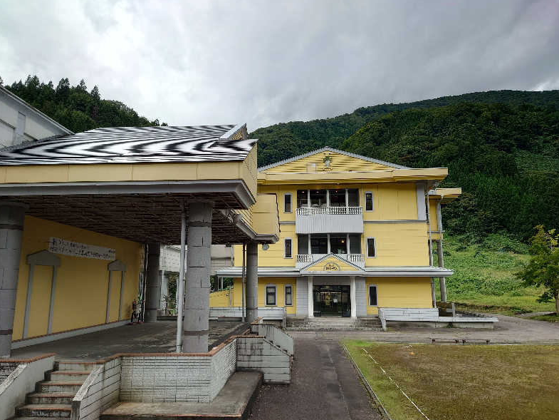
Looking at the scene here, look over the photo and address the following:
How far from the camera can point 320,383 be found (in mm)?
11884

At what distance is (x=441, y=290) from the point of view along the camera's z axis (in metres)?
33.9

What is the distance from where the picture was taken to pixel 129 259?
19.2 m

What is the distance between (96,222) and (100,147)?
3759 millimetres

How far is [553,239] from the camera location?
30650 mm

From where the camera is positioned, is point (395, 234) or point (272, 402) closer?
point (272, 402)

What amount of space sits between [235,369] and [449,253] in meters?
59.7

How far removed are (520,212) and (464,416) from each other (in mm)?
72752

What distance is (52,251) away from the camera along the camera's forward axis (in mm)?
12807

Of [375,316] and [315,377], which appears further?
[375,316]

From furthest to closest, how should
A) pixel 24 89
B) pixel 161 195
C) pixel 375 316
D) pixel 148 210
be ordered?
1. pixel 24 89
2. pixel 375 316
3. pixel 148 210
4. pixel 161 195

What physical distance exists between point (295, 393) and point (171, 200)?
6.51 meters

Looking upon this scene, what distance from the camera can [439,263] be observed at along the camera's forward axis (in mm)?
33573

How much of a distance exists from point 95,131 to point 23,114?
3209 millimetres

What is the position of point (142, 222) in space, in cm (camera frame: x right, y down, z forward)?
(-500, 47, 1351)

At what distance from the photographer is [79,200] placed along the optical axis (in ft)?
30.5

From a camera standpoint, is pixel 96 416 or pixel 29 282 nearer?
pixel 96 416

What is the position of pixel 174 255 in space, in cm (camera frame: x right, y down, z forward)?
(-969, 419, 3413)

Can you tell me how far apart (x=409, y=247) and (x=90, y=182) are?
84.5 ft

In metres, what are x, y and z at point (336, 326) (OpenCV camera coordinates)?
(3.95, 8.11, 25.69)

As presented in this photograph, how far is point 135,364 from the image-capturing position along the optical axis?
8.44 meters

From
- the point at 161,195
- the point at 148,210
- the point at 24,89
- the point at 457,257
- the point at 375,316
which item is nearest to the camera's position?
the point at 161,195

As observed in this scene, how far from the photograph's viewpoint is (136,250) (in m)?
20.0
